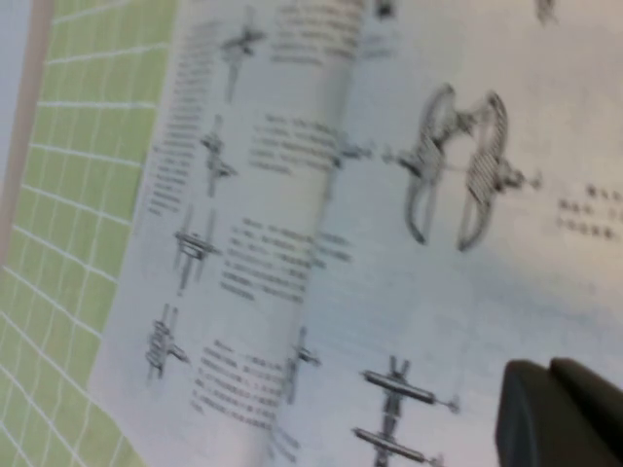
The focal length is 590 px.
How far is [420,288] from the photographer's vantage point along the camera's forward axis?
0.196m

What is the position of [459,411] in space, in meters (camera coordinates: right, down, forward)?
(0.046, 0.050, 0.181)

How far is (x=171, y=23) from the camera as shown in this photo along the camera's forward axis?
354 mm

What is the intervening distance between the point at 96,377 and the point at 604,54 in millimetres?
324

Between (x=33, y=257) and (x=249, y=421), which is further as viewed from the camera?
(x=33, y=257)

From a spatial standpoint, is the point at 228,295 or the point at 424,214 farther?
the point at 228,295

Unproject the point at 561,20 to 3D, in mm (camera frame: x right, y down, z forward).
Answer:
(72, -64, 170)

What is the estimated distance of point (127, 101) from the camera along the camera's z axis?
40.0 centimetres

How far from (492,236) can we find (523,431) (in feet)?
0.295

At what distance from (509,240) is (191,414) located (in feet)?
0.586

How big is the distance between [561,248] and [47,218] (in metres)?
0.429

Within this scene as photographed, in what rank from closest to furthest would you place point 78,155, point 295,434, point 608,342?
point 608,342 < point 295,434 < point 78,155

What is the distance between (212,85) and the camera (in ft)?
0.994

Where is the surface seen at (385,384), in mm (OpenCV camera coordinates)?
(26, 47, 201)

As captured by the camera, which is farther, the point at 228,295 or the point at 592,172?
the point at 228,295

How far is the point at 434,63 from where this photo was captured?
197mm

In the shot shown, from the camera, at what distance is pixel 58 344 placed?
1.439ft

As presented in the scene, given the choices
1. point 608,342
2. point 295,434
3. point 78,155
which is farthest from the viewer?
point 78,155

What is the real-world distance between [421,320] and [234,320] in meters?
0.104

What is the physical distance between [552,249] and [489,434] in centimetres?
5.7

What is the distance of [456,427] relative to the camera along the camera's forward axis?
0.181m

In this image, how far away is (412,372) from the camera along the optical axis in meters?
0.194

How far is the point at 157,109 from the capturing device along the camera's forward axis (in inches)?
14.05
